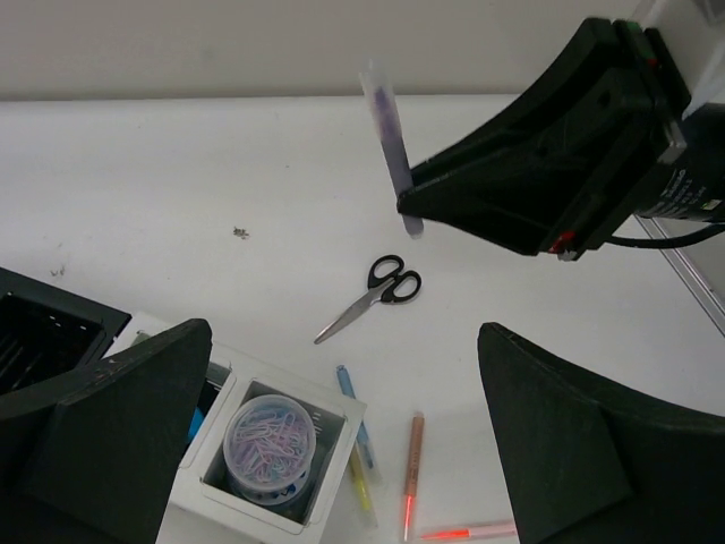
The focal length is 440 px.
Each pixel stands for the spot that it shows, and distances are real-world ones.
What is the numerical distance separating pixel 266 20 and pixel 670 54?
1.844 ft

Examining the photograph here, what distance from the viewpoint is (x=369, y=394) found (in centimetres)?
46.5

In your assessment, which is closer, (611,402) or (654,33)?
(611,402)

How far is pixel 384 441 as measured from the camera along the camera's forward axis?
0.442 m

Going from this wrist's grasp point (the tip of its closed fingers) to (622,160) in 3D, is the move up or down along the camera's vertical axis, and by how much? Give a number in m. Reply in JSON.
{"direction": "up", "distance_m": 0.066}

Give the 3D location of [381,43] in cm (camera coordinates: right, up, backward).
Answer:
(3.6, 36.5, -68.2)

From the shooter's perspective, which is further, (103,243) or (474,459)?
(103,243)

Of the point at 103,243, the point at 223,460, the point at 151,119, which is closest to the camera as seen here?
the point at 223,460

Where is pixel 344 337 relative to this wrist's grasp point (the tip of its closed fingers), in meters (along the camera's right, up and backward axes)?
(-0.009, -0.048, -0.347)

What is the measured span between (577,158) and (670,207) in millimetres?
60

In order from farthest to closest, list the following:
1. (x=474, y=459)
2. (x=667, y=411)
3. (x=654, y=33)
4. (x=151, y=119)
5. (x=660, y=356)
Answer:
(x=151, y=119)
(x=660, y=356)
(x=474, y=459)
(x=654, y=33)
(x=667, y=411)

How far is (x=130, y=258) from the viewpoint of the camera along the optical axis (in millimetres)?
497

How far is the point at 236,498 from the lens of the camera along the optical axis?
0.277 metres

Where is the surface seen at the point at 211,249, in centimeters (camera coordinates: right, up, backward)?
(-17.4, 3.4, -52.3)

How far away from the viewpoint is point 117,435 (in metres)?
0.093

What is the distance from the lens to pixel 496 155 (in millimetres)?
212

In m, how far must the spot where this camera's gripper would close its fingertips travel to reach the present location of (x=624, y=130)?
0.133

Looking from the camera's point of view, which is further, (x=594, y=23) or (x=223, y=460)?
(x=223, y=460)

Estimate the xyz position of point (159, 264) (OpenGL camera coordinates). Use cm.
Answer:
(-22.5, 1.6, -49.9)

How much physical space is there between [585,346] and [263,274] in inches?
16.01

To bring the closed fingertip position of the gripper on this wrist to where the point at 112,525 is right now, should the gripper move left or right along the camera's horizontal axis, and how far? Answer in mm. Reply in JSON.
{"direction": "left", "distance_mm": 46}

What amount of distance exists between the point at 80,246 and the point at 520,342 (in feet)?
1.701

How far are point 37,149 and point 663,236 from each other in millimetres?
917

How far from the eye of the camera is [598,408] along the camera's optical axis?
0.076 m

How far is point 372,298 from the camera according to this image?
52.6cm

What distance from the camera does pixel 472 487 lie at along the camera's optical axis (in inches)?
17.09

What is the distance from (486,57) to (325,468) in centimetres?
73.1
